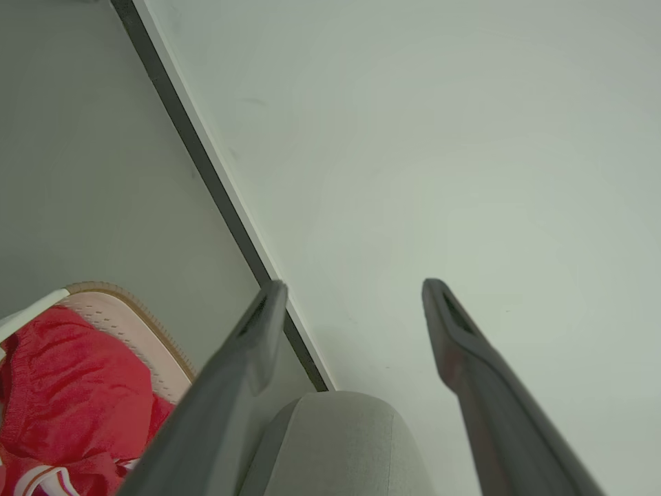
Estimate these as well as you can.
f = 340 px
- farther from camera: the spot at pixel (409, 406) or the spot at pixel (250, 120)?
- The spot at pixel (409, 406)
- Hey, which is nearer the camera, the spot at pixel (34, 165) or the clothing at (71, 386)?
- The clothing at (71, 386)
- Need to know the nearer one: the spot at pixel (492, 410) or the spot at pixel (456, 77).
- The spot at pixel (492, 410)
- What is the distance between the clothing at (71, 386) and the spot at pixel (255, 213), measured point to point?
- 51.7 centimetres
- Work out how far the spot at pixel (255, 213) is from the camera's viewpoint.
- 80.2 centimetres
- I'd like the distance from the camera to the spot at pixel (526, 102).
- 58.2 centimetres
